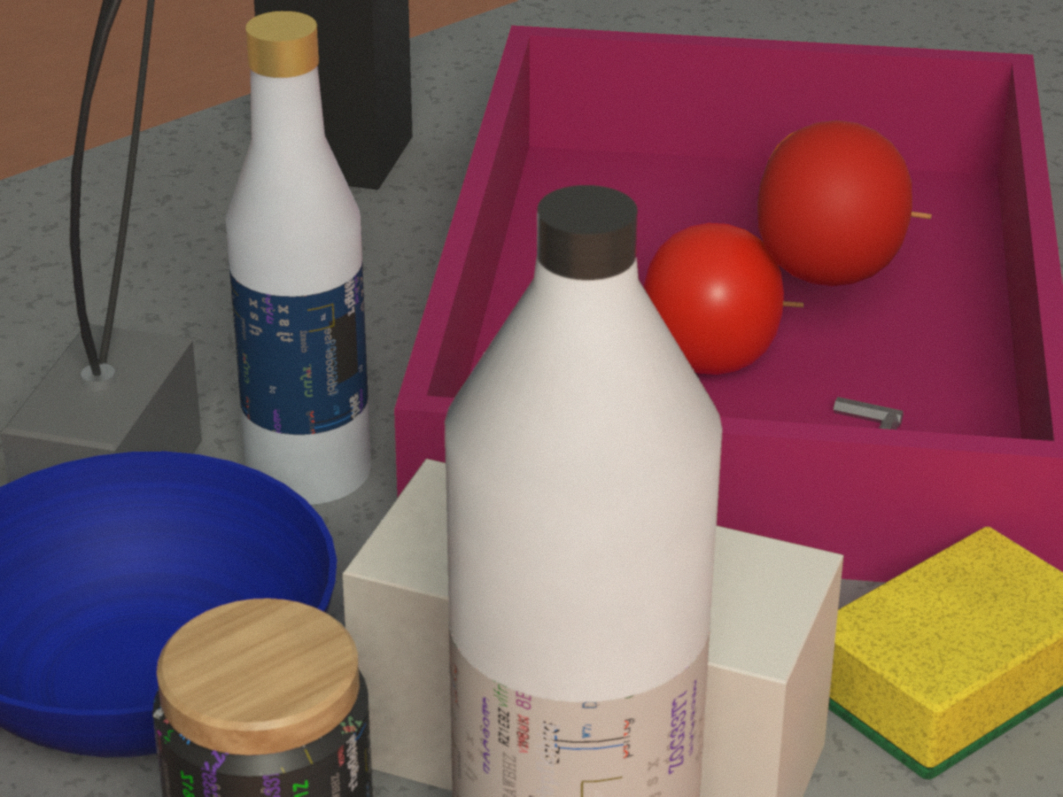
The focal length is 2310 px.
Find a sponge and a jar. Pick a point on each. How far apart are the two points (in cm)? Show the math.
Sponge: pixel (950, 653), depth: about 94.0 cm
Jar: pixel (262, 706), depth: about 79.5 cm
Gap in the image plane: about 26.3 cm
Depth gap = 94.0 - 79.5 = 14.5 cm
Total distance = sqrt(gap in the image plane^2 + depth gap^2) = sqrt(26.3^2 + 14.5^2) = 30.0 cm
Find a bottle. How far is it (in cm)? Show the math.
Location: (580, 530)
Edge pixels: (446, 491), (717, 491)
Apparent size = 717 - 446 = 271 px
True size: about 8.5 cm
Depth = focal length * true size / apparent size = 2310 * 8.5 / 271 = 72.5 cm
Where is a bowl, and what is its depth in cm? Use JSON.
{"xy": [134, 583], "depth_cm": 101.9}
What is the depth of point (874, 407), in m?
1.138
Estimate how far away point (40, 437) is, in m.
1.026
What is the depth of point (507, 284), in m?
1.247
